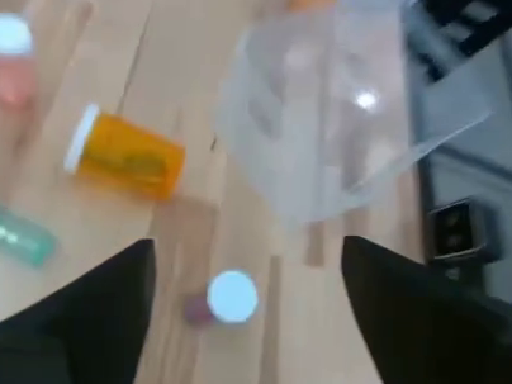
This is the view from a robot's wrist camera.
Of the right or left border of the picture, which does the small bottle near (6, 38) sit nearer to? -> left
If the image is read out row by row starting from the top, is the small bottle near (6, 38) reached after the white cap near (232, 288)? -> no
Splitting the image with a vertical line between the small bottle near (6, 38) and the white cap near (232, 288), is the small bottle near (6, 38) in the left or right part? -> left
